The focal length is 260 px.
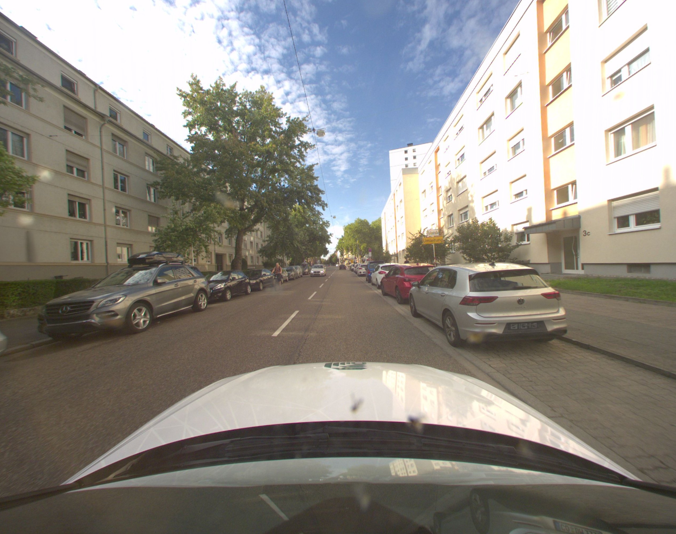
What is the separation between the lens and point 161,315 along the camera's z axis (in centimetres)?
731

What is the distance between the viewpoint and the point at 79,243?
18.8 meters

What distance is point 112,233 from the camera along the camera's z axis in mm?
21109

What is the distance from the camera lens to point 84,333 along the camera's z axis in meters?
5.84

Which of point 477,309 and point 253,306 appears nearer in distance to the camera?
point 477,309

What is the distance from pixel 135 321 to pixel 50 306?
1620 mm

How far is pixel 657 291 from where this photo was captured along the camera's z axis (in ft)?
22.2

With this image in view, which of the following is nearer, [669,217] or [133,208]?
[669,217]

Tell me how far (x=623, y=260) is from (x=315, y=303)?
12.0 metres

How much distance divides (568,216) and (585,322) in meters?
10.3

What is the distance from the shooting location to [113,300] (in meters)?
6.03

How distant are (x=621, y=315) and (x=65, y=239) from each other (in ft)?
89.9

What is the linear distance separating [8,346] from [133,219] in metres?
23.9

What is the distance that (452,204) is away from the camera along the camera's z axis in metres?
26.9

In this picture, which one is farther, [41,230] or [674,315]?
[41,230]

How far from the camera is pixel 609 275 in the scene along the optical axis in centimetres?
1019

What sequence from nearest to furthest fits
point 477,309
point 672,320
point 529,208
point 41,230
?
point 477,309 < point 672,320 < point 529,208 < point 41,230

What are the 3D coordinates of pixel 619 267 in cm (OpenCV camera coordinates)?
(1113, 4, 999)

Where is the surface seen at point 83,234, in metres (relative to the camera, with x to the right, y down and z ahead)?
(-18.31, -2.32, 18.78)

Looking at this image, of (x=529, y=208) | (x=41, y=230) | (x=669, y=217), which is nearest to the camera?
(x=669, y=217)

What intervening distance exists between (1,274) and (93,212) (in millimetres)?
7014

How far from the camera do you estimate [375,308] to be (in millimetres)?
8806

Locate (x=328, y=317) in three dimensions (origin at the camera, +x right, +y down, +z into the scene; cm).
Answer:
(-28, 146, 755)
